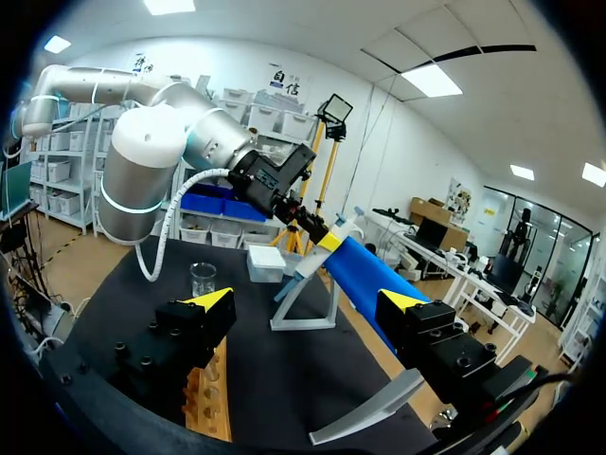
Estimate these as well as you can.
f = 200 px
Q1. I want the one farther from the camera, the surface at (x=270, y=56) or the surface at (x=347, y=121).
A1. the surface at (x=347, y=121)

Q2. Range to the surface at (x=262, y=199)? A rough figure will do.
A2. 26 cm

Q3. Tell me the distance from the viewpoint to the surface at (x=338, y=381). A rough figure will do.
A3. 30 cm

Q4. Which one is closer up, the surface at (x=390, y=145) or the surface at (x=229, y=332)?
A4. the surface at (x=229, y=332)

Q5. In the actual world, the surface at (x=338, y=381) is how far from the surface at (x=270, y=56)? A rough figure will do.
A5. 282 cm

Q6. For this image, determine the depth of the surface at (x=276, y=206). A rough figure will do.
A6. 27 cm

